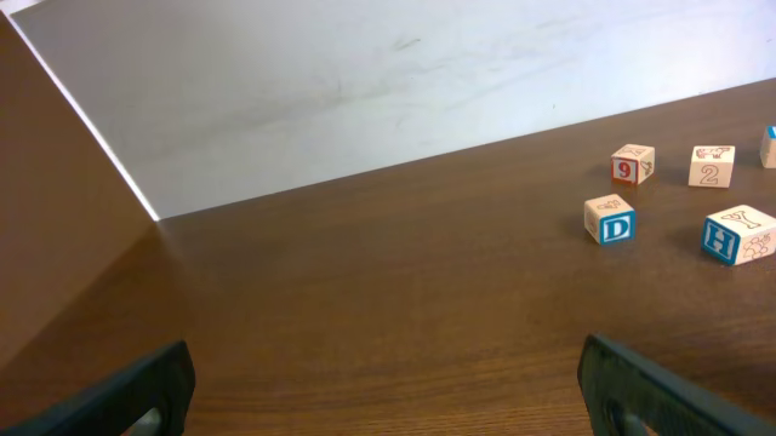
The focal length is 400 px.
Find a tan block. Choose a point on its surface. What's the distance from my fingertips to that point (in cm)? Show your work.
Where the fingertips would meet: at (385, 358), depth ≈ 9.5 cm
Tan block: at (712, 156), depth ≈ 36.2 cm
Forward = object depth - fingertip depth = 36.2 - 9.5 = 26.7 cm
Right of the fingertips ≈ 30.1 cm
Down from the fingertips ≈ -9.2 cm
Distance = √(forward² + right² + down²) = √(26.7² + 30.1² + (-9.2)²) = 41.3 cm
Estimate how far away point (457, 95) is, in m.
0.57
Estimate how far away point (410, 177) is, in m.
0.58
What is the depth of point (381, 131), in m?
0.60
